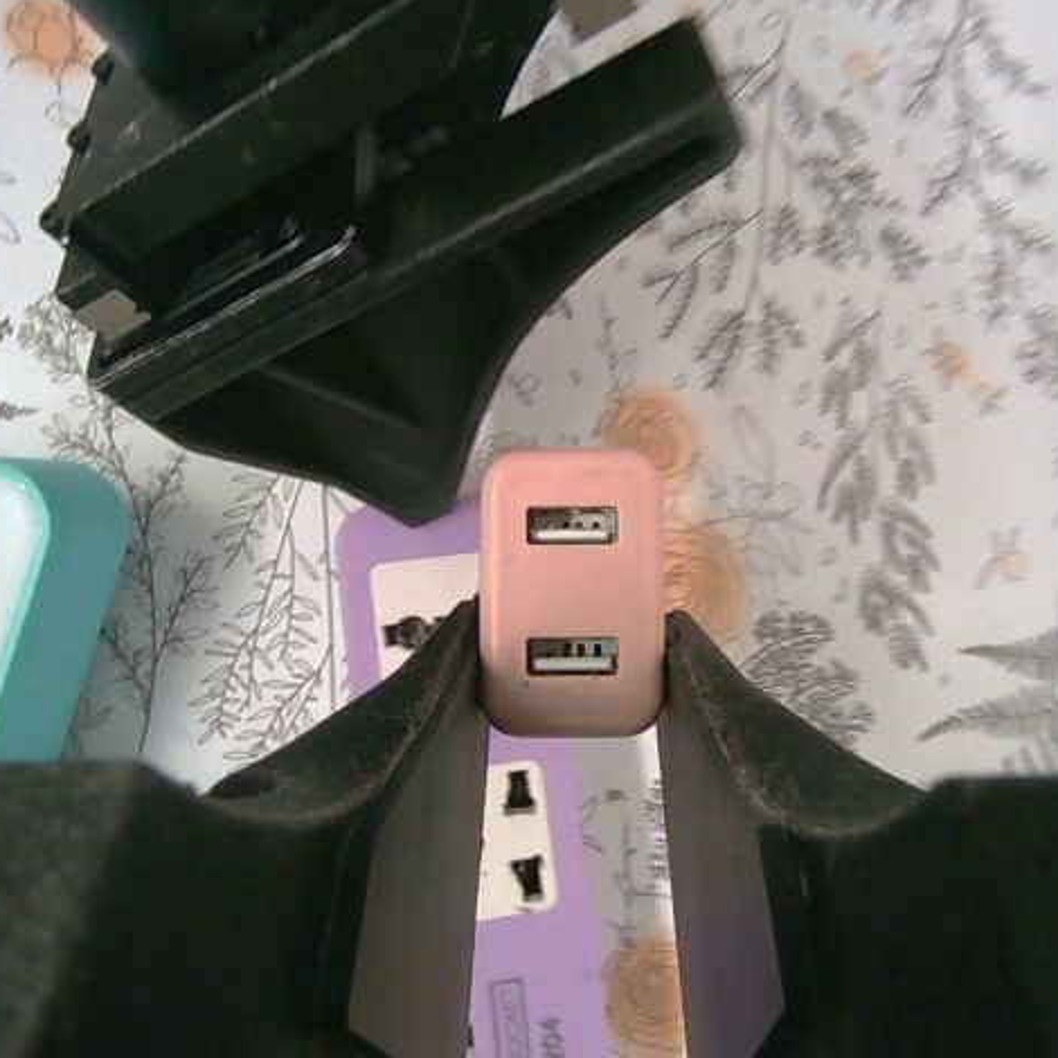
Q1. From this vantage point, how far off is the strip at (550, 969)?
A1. about 20.0 cm

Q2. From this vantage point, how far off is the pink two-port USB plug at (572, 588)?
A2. about 12.2 cm

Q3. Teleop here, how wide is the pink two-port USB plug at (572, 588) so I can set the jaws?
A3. about 2.6 cm

